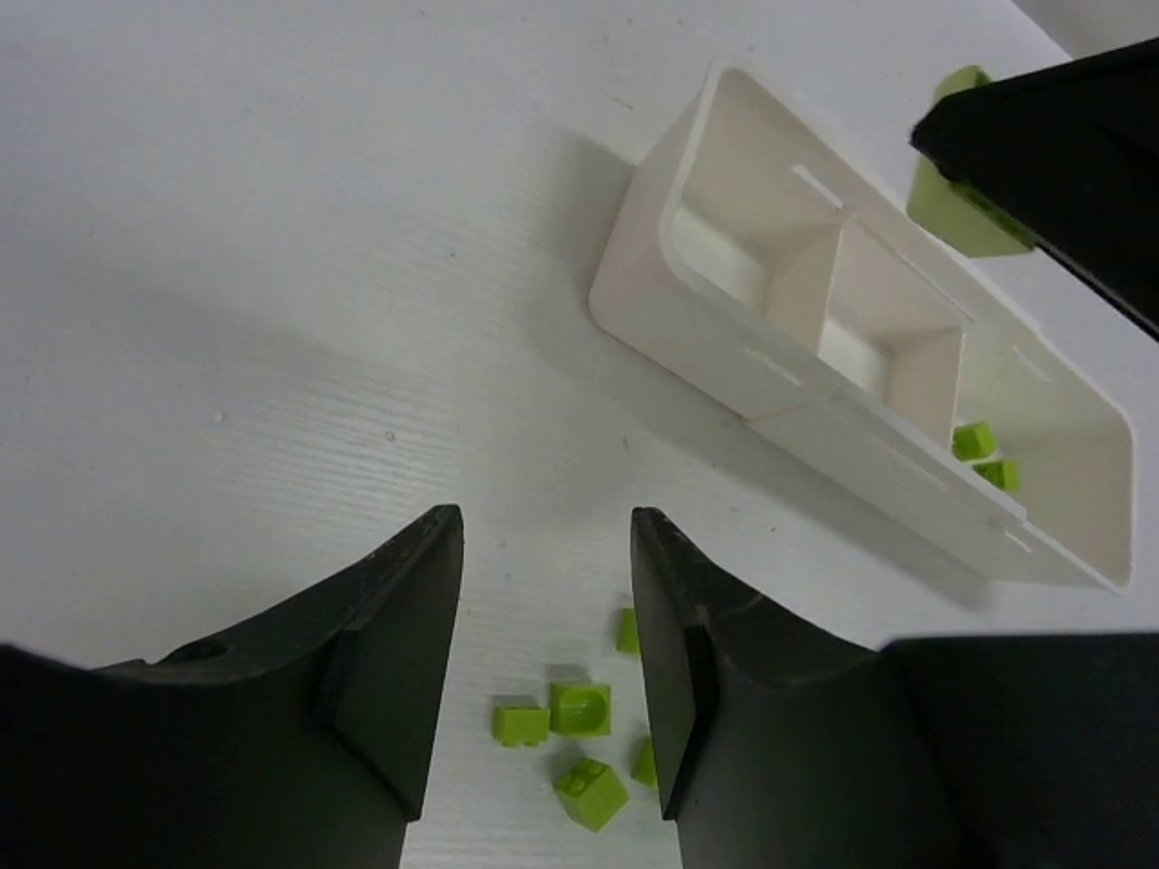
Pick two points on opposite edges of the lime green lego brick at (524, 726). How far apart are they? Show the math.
Real size ≈ 1.8 cm
Edge pixels: (493, 726), (547, 726)
Apparent size = 547 - 493 = 54 px
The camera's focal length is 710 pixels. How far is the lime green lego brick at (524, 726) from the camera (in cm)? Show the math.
Depth = focal length * real size / apparent size = 710 * 1.8 / 54 = 23.7 cm
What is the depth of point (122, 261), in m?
0.195
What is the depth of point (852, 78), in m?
0.392
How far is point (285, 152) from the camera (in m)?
0.223
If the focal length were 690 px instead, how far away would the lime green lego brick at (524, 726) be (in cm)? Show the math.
Depth = focal length * real size / apparent size = 690 * 1.8 / 54 = 23.0 cm
